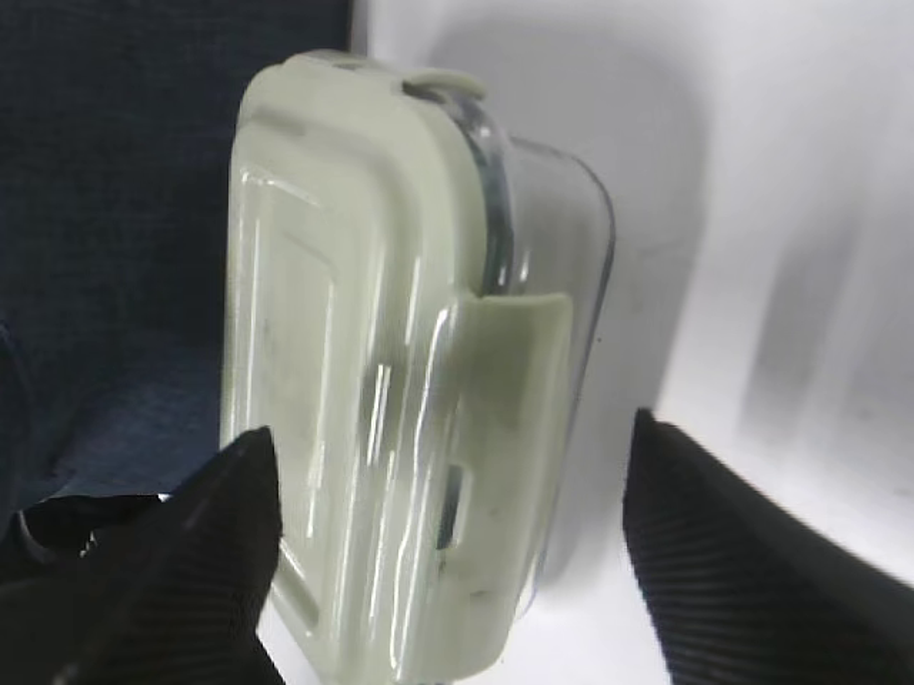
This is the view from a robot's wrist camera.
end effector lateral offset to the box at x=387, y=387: 12 mm left.
